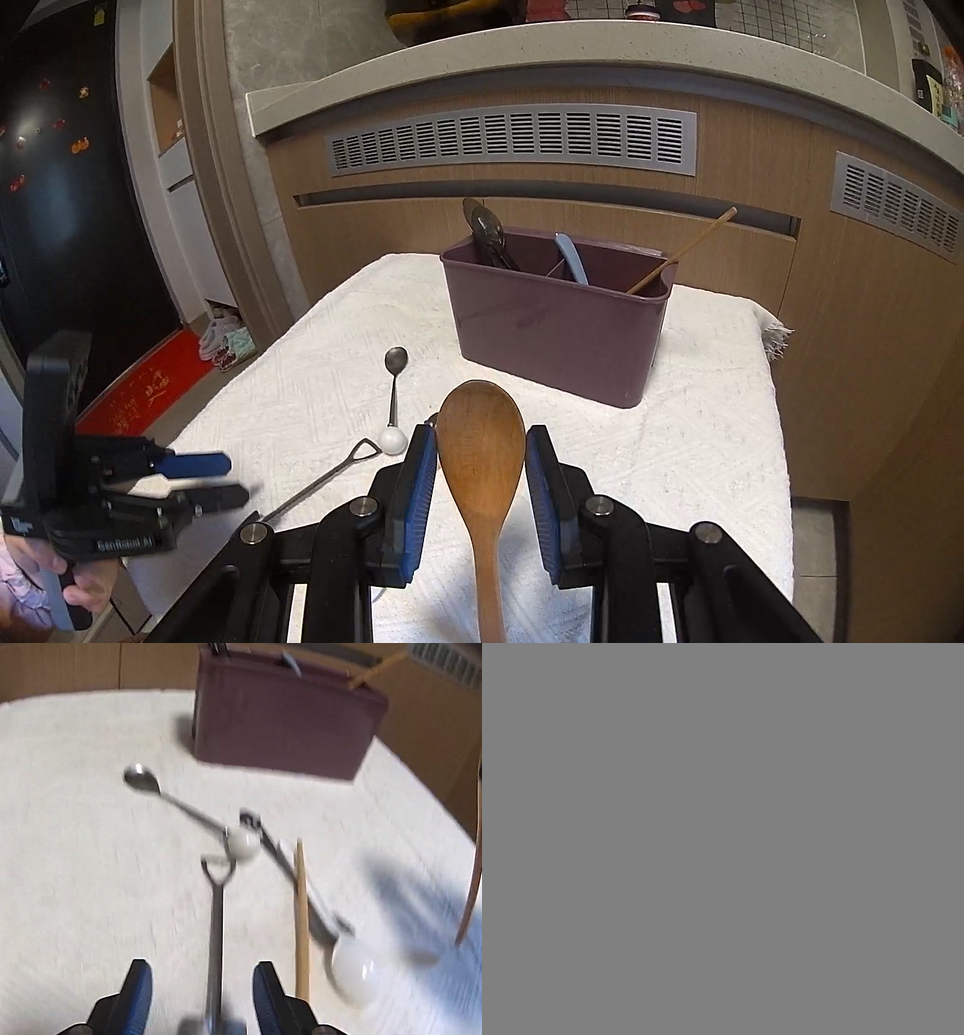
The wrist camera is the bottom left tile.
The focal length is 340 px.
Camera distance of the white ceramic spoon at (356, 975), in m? 0.18 metres.
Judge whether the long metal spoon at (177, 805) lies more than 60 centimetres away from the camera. No.
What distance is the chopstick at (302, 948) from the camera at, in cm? 19 centimetres.
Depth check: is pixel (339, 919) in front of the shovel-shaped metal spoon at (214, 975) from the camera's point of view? No.
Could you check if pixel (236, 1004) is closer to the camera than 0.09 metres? No.
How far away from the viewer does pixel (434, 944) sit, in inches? 8 inches.
